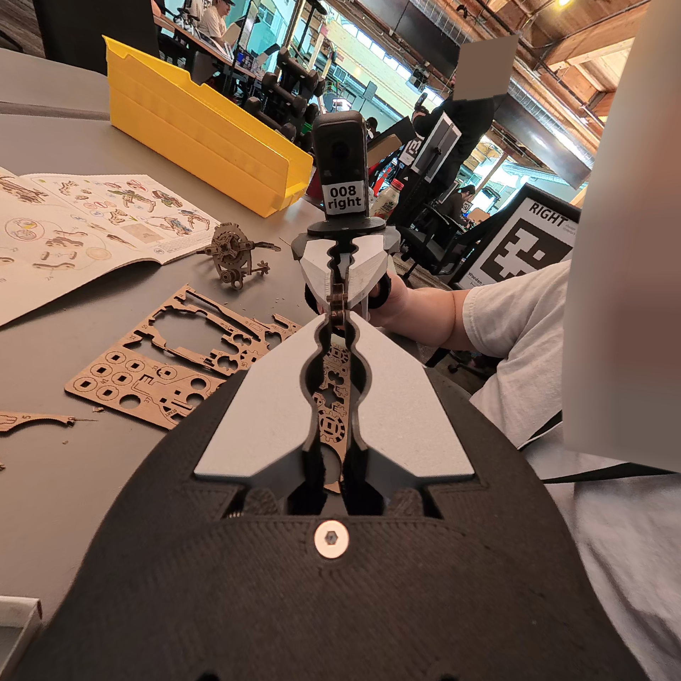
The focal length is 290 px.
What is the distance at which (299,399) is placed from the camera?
84 millimetres

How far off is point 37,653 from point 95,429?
143mm

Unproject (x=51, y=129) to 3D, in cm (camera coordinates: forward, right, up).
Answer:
(34.7, -35.1, 25.6)

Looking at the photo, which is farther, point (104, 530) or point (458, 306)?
point (458, 306)

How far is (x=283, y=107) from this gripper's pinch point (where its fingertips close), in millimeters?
1168

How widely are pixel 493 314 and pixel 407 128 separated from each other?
112.6cm

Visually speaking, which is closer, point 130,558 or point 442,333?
point 130,558

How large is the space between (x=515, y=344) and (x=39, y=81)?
31.09 inches

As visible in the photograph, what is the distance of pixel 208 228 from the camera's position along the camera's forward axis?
0.372 m

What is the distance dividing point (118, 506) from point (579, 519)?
333 millimetres

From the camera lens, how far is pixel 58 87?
444 mm

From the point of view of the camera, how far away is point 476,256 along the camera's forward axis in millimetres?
825

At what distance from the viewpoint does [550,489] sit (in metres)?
0.276

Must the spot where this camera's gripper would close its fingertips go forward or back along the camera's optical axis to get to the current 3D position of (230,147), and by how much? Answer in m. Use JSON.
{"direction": "forward", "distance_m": 0.287}

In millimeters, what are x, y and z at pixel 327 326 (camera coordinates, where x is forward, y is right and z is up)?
(124, -5, 6)

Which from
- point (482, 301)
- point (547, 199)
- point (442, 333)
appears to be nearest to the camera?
point (482, 301)

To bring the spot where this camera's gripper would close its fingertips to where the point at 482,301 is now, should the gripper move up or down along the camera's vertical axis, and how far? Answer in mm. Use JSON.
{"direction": "up", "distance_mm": 45}

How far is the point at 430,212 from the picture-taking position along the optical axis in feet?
7.361

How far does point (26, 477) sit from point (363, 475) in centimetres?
15.8

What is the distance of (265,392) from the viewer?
87mm

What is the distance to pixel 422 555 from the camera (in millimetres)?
48

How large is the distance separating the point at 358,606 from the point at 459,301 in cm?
48.1

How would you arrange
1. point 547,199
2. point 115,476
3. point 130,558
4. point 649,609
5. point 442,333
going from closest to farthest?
point 130,558 → point 115,476 → point 649,609 → point 442,333 → point 547,199

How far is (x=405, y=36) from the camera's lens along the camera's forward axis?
15.015 feet

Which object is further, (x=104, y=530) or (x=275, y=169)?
(x=275, y=169)

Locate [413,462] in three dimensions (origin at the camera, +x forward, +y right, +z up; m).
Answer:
(0.067, 0.017, -0.028)

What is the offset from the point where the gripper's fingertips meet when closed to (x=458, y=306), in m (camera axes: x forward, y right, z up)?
(0.314, 0.193, 0.041)
